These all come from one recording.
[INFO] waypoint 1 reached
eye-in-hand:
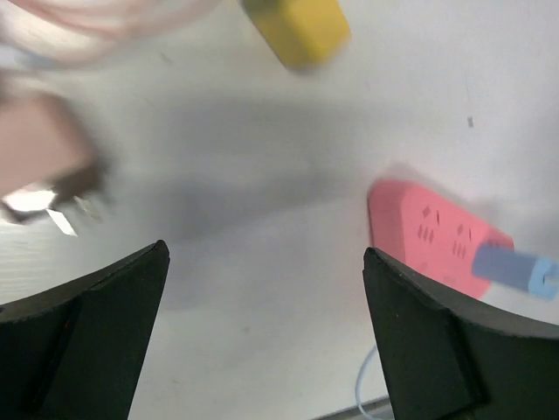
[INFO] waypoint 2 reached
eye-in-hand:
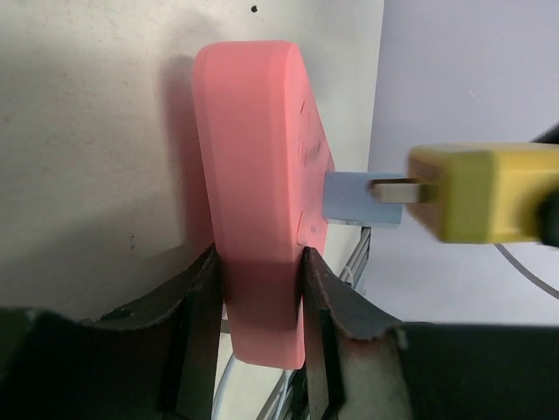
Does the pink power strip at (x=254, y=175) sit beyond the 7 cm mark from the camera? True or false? True.
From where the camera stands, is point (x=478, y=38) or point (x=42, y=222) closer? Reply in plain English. Of point (x=478, y=38) and point (x=42, y=222), the one in front from the camera's view is point (x=42, y=222).
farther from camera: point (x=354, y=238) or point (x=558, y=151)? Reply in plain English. Of point (x=354, y=238) and point (x=558, y=151), the more distant from the viewpoint is point (x=354, y=238).
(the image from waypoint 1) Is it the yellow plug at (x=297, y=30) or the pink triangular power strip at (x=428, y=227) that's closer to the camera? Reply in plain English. Looking at the yellow plug at (x=297, y=30) and the pink triangular power strip at (x=428, y=227), the camera sits closer to the yellow plug.
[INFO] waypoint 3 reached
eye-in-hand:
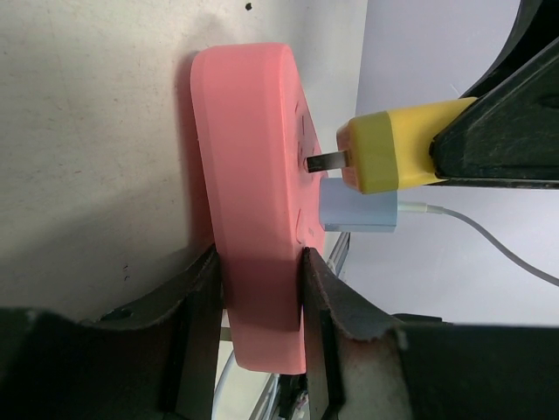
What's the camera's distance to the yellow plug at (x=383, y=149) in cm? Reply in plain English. Looking through the camera, the yellow plug at (x=383, y=149) is about 11.4 cm away.
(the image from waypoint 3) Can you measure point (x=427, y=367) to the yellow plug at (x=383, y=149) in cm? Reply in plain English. The estimated distance from the yellow plug at (x=383, y=149) to point (x=427, y=367) is 9.3 cm.
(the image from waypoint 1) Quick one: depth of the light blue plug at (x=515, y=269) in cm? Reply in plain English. The depth of the light blue plug at (x=515, y=269) is 24.0 cm.
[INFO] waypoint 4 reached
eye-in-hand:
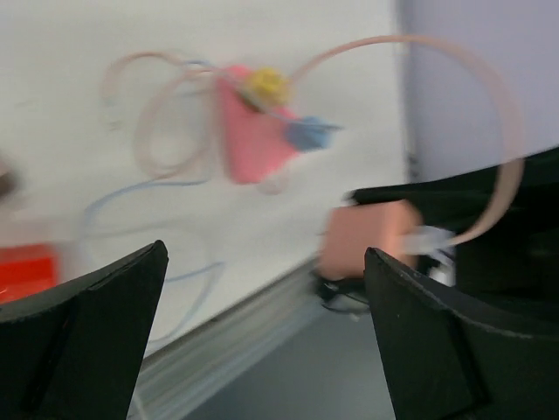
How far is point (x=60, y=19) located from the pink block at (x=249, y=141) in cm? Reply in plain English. Taking depth into account, point (x=60, y=19) and the pink block at (x=249, y=141) are 20.6 cm apart.
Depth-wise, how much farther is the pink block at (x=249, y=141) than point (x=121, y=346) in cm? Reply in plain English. The depth gap between point (x=121, y=346) and the farther pink block at (x=249, y=141) is 28.7 cm.
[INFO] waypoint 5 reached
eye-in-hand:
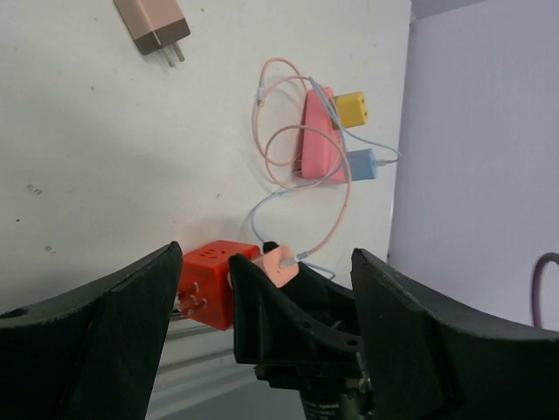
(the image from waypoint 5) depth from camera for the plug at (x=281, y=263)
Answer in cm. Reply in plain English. The distance between the lens and the plug at (x=281, y=263) is 28.5 cm.
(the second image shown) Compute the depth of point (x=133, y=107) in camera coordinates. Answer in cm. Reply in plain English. Point (x=133, y=107) lies at roughly 10.8 cm from the camera.
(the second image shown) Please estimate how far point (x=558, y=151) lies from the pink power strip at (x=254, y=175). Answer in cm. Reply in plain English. A string stretched from point (x=558, y=151) to the pink power strip at (x=254, y=175) would measure 8.6 cm.
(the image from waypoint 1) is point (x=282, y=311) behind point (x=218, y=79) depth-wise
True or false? True.
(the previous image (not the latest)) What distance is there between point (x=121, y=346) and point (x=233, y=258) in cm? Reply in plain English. As the crow flies, point (x=121, y=346) to point (x=233, y=258) is 34.6 cm.
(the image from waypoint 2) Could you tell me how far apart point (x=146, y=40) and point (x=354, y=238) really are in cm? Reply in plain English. Taking depth into account, point (x=146, y=40) and point (x=354, y=238) are 44.8 cm apart.
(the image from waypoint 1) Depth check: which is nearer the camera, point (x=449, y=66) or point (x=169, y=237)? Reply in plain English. Between point (x=449, y=66) and point (x=169, y=237), the one closer to the camera is point (x=169, y=237).
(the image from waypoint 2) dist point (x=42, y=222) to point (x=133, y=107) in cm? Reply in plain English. The vector from point (x=42, y=222) to point (x=133, y=107) has a length of 4.4 cm.
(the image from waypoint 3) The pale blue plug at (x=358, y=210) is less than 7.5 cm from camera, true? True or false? False.
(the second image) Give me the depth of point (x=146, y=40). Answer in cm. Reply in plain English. The camera depth at point (x=146, y=40) is 10.9 cm.
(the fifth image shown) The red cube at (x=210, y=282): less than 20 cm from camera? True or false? False.
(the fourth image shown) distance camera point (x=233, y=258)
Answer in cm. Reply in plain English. Point (x=233, y=258) appears at a camera distance of 45.3 cm.
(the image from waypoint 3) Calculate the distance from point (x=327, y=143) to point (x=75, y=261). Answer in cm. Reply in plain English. The direct distance between point (x=327, y=143) and point (x=75, y=261) works out to 29.8 cm.
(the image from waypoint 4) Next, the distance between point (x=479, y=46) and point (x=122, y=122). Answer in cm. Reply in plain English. The distance of point (x=479, y=46) from point (x=122, y=122) is about 61.9 cm.
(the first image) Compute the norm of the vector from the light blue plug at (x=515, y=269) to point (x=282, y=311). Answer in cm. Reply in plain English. distance from the light blue plug at (x=515, y=269) to point (x=282, y=311) is roughly 16.9 cm
